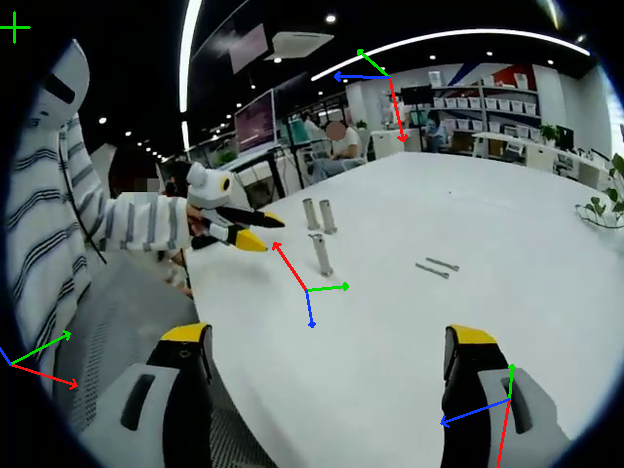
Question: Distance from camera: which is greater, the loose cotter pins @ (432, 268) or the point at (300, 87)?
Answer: The point at (300, 87).

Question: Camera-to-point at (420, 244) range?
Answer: 306 millimeters.

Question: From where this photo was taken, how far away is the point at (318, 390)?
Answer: 150 millimeters.

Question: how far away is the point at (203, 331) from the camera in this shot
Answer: 90 millimeters.

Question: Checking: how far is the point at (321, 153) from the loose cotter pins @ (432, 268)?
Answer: 2838 millimeters.

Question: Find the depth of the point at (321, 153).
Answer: 2798 millimeters.

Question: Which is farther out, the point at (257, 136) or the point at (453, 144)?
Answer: The point at (453, 144).

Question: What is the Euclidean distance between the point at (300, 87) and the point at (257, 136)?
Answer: 1293 millimeters.

